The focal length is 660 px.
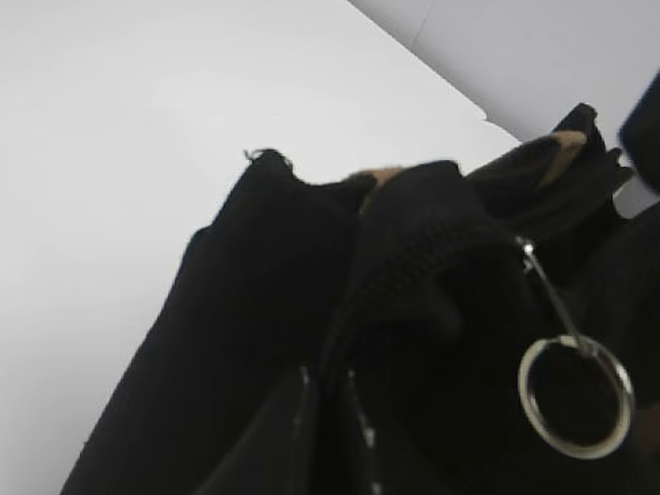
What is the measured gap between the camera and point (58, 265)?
32.3 centimetres

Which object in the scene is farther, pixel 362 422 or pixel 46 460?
pixel 46 460

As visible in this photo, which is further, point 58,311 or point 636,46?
point 636,46

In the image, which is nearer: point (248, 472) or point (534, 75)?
point (248, 472)

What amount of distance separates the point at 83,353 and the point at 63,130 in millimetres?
177

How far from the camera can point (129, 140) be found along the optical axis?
16.87 inches

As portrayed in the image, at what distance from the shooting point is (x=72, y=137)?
0.407m

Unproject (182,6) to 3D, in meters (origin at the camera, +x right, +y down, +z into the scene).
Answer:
(-0.144, -0.235, 0.643)

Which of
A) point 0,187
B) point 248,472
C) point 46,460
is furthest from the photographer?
point 0,187

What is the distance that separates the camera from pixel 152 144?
17.17 inches

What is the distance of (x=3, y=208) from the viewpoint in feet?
1.108

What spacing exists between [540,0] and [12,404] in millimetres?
660

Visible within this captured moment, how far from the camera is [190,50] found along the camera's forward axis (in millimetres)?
571

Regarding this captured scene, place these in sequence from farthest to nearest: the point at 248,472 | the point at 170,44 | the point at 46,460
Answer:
1. the point at 170,44
2. the point at 46,460
3. the point at 248,472

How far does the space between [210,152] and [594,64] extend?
442 millimetres

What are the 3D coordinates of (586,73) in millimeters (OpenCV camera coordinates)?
(266, -180, 698)

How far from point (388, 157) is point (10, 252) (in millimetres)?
320

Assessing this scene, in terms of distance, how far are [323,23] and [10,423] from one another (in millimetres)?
617

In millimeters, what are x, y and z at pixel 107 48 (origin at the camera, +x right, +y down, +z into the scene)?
(-174, -156, 517)

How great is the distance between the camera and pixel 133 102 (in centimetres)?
46.9

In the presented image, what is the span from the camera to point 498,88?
2.519 feet

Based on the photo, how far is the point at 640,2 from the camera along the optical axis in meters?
0.649

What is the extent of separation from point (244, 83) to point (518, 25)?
0.348 meters
